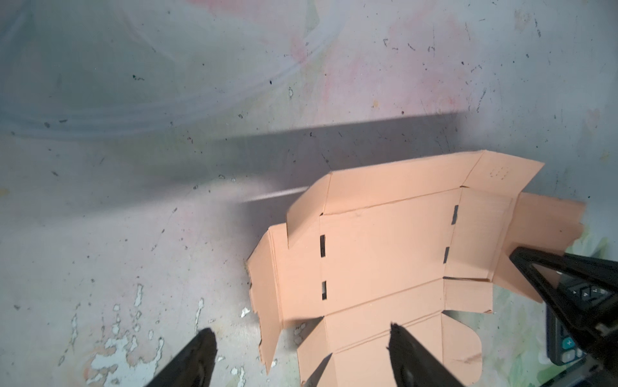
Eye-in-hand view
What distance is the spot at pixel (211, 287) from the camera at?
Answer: The spot at pixel (211, 287) sits about 182 mm away.
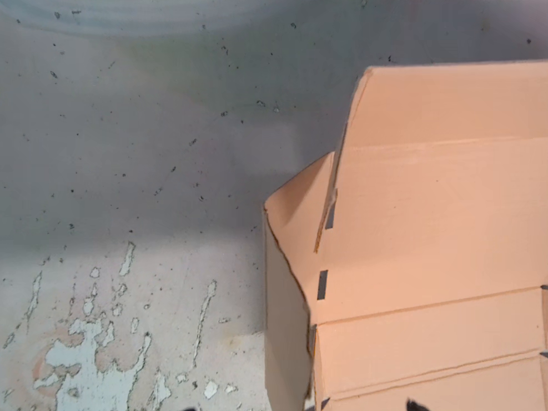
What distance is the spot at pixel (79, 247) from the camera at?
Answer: The spot at pixel (79, 247) sits about 198 mm away.
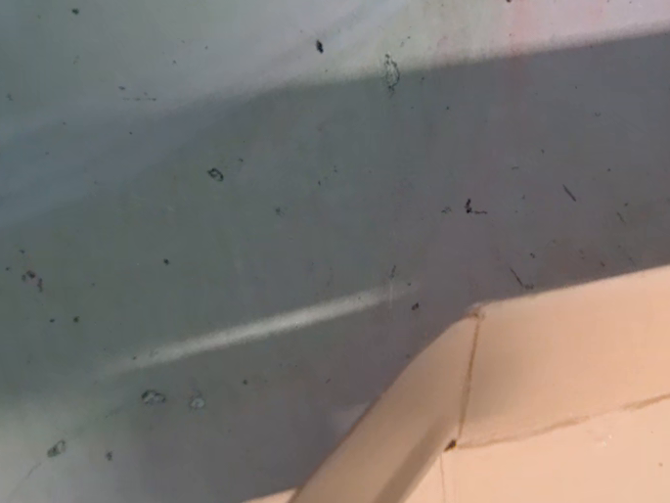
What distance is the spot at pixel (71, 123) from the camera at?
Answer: The spot at pixel (71, 123) sits about 150 mm away.
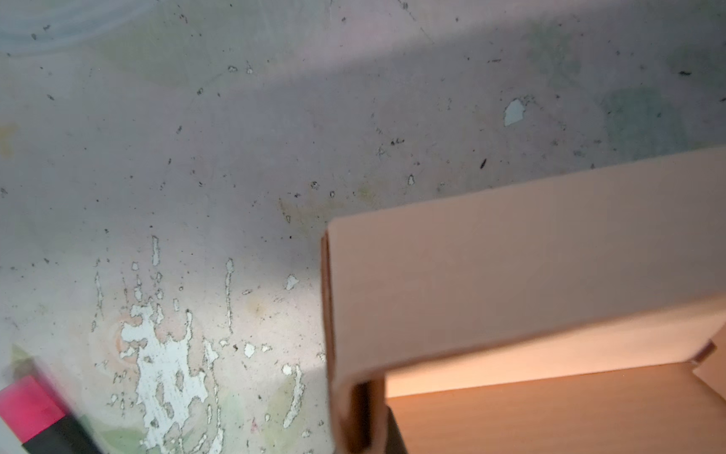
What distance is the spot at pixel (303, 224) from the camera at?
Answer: The spot at pixel (303, 224) sits about 159 mm away.
